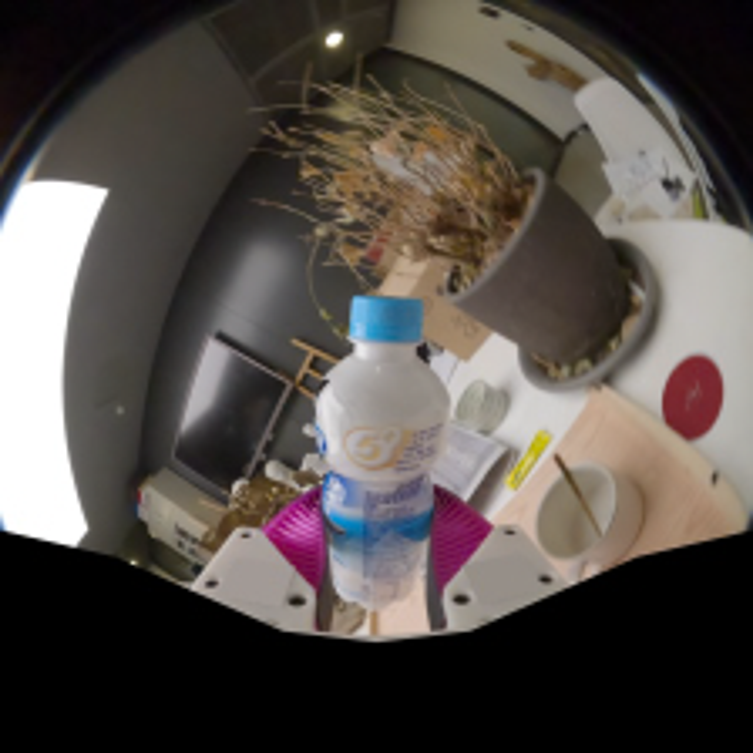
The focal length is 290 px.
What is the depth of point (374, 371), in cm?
10.5
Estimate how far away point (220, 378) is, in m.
2.357
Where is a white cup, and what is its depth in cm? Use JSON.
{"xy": [566, 532], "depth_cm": 20.3}
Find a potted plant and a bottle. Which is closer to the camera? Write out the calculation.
Potted plant: at (411, 200), depth ≈ 32.7 cm
Bottle: at (381, 418), depth ≈ 9.9 cm
Comparison: 9.9 < 32.7
Closer: bottle
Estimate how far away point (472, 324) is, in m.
0.646
